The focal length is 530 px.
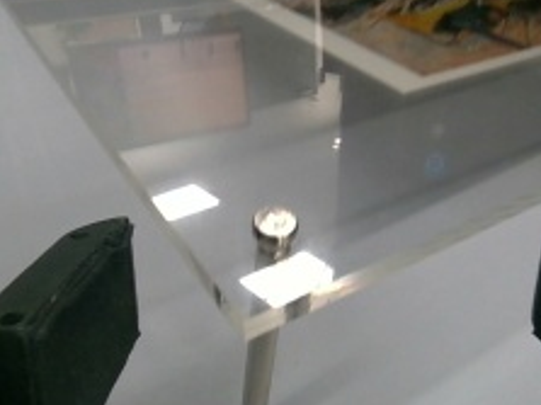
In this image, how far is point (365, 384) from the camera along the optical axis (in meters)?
0.144

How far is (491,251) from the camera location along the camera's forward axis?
0.186 m

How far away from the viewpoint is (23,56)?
207 millimetres

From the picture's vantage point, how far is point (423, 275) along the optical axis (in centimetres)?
17.4

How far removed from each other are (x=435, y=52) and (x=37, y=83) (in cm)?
14.4

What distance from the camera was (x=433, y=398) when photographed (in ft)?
0.476

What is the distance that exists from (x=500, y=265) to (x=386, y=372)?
6.5cm

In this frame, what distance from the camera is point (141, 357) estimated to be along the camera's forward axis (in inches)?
5.45

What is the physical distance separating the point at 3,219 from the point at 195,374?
0.246 feet

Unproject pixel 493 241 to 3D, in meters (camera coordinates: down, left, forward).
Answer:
(0.014, -0.081, 0.190)

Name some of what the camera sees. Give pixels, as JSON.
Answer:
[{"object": "panel", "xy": [445, 129]}]

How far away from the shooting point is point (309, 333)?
15.2cm

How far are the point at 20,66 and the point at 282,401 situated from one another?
0.158 meters

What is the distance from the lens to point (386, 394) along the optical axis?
0.472ft

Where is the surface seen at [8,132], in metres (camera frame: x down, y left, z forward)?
(-0.024, 0.089, 0.180)
